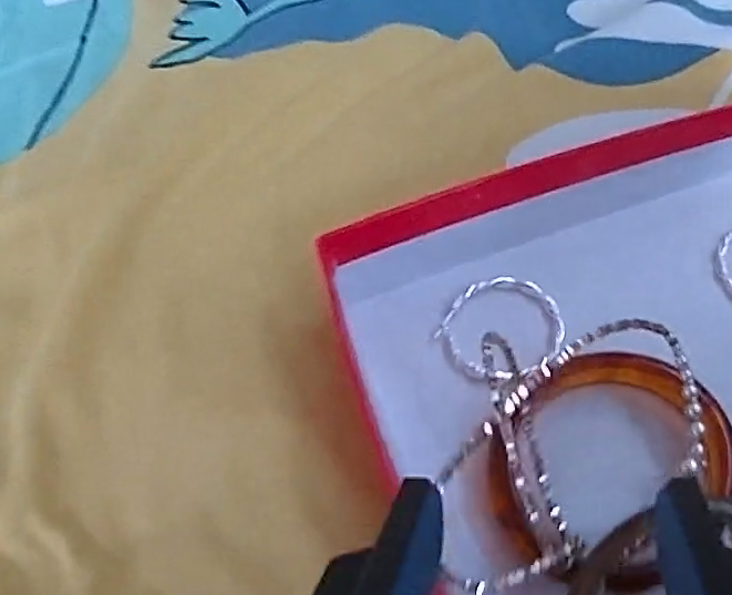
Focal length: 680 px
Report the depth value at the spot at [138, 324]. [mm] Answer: The depth is 250 mm.
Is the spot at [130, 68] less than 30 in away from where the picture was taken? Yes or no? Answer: yes
